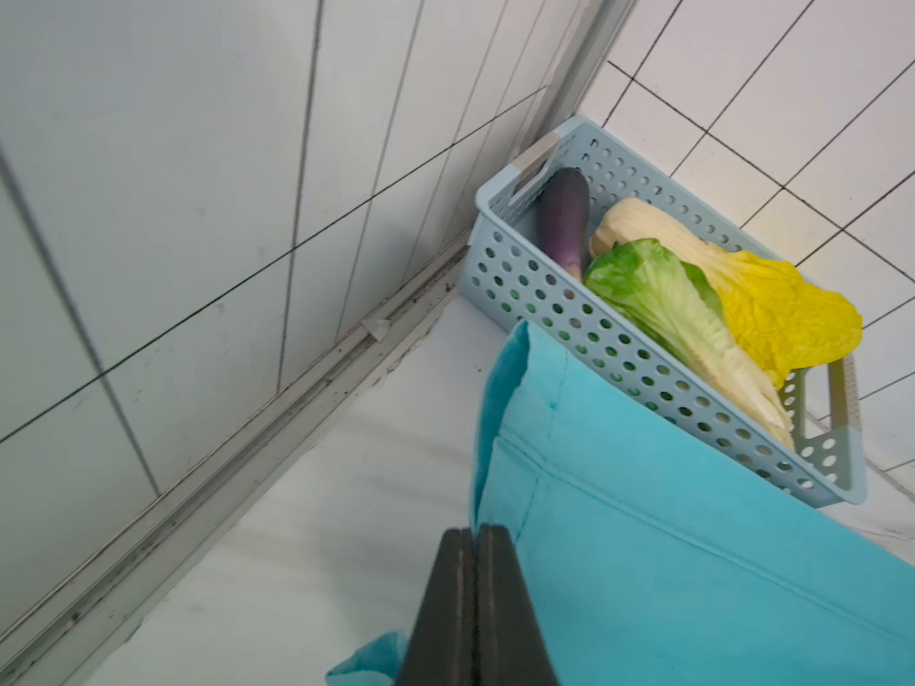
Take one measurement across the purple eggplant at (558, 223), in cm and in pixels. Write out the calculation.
Real size ≈ 4.4 cm
Edge pixels: (536, 223), (587, 224)
Size in the image = sqrt((587 - 536)^2 + (224 - 223)^2) = 51 px
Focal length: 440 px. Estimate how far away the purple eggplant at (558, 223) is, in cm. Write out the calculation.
Depth = focal length * real size / size in the image = 440 * 4.4 / 51 = 38.0 cm
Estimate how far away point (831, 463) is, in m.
0.290
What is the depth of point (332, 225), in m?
0.223
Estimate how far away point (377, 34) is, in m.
0.167
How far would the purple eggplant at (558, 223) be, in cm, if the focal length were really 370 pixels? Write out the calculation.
Depth = focal length * real size / size in the image = 370 * 4.4 / 51 = 31.9 cm
